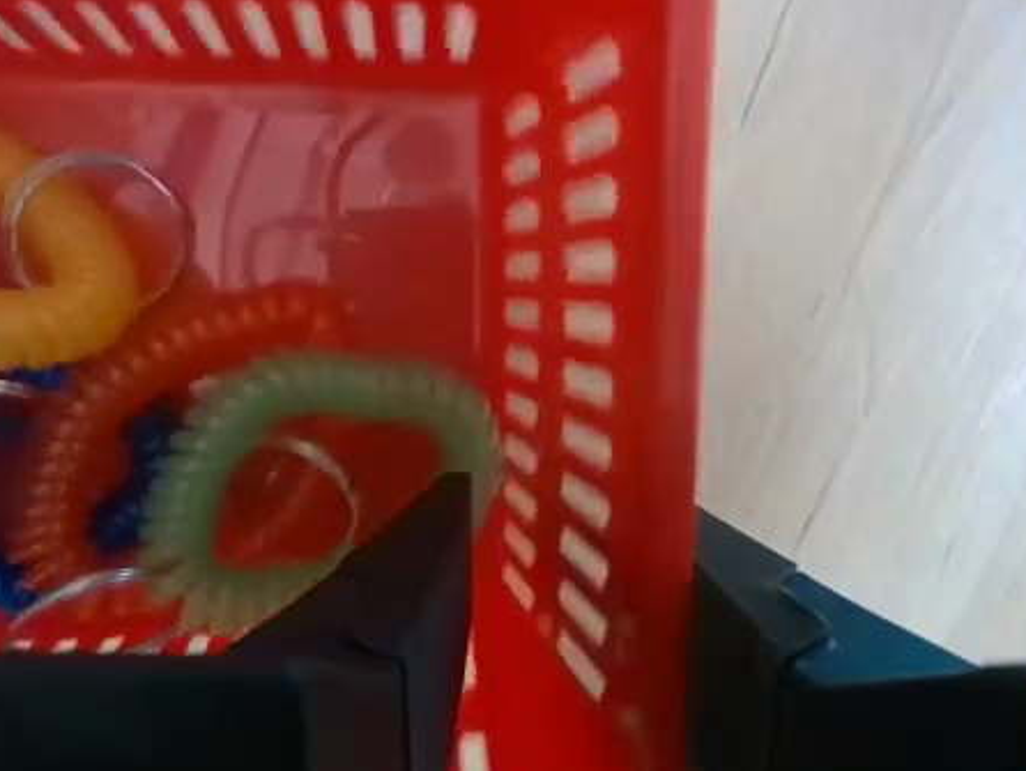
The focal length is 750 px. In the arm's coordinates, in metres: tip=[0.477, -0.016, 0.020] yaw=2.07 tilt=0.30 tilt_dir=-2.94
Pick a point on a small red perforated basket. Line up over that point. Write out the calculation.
Small red perforated basket: at (592, 302)
Going straight down, the gripper lands at: (540, 507)
Gap right in the picture ≈ 0.002 m
Gap up in the picture ≈ 0.029 m
Picture right, in the arm's axes = (cos(yaw), sin(yaw)) = (cos(2.07), sin(2.07)) = (-0.479, 0.878)
Picture up, in the arm's axes = (-sin(yaw), cos(yaw)) = (-0.878, -0.479)
Move = gap right × picture right + gap up × picture up = 0.002 × (-0.479, 0.878) + 0.029 × (-0.878, -0.479) = (-0.026, -0.012) m
New position = tip + move = (0.477, -0.016) + (-0.026, -0.012) = (0.451, -0.028) m
Distance to move = √((-0.026)² + (-0.012)²) = 0.029 m
Lined up to begin with (within 0.02 m)? 0.029 ≥ 0.02, so no
